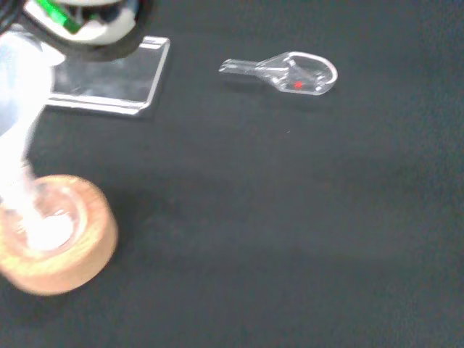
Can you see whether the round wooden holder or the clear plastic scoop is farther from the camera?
The clear plastic scoop

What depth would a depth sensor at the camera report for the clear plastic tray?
Around 41.1 cm

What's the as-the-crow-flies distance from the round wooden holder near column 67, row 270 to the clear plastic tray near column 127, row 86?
Around 19.2 cm

